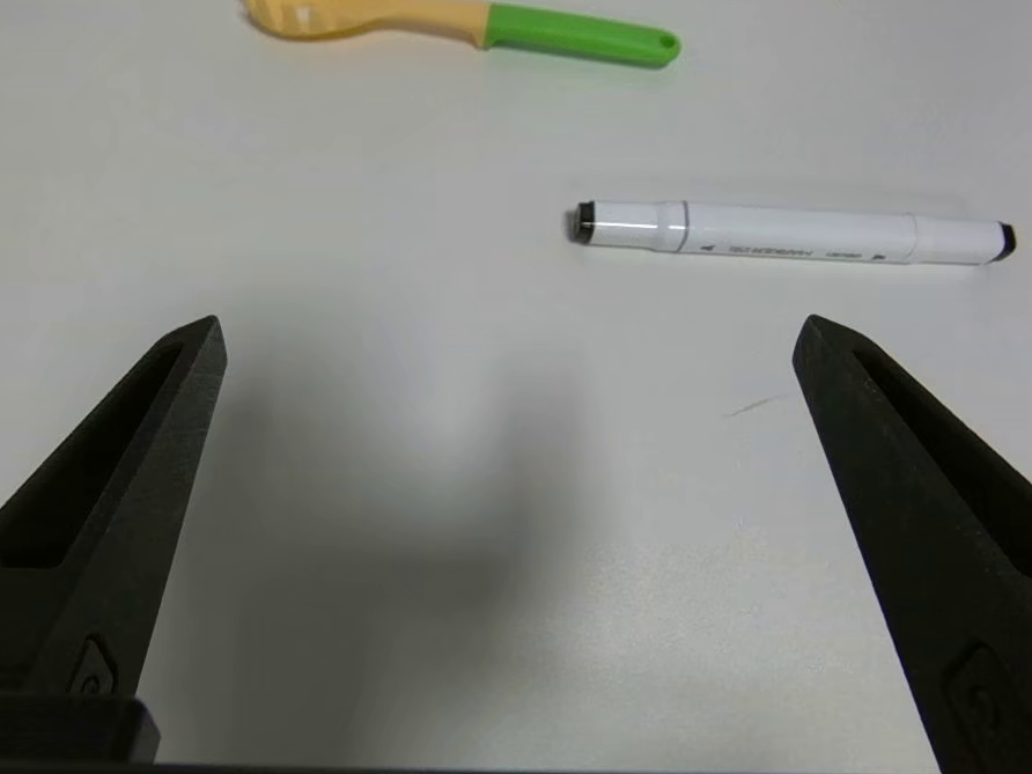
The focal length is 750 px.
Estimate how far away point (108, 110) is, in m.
0.293
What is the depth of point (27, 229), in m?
0.273
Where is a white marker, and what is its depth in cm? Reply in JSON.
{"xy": [664, 227], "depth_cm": 26.2}
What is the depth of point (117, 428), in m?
0.093
